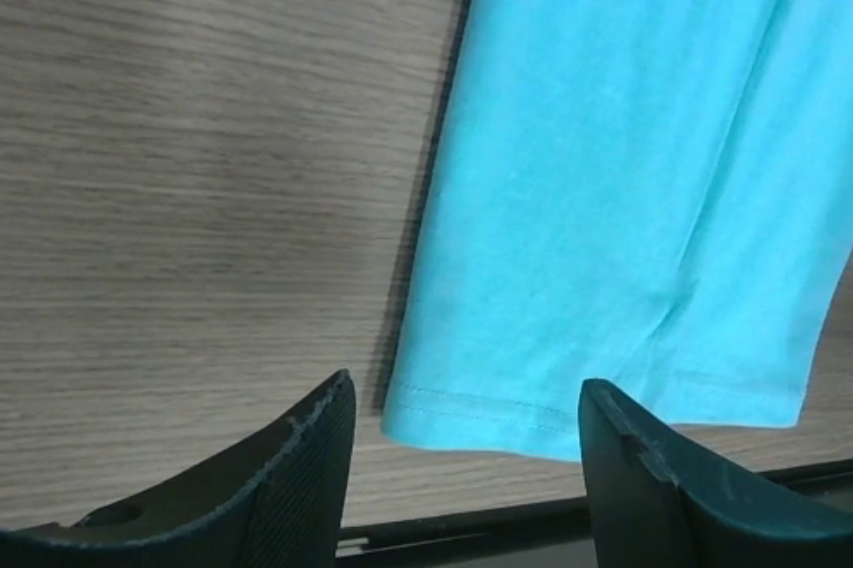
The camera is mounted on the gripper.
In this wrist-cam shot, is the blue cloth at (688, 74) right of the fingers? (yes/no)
Yes

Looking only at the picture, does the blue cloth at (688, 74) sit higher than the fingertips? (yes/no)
Yes

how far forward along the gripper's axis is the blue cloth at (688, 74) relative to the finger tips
4.7 inches

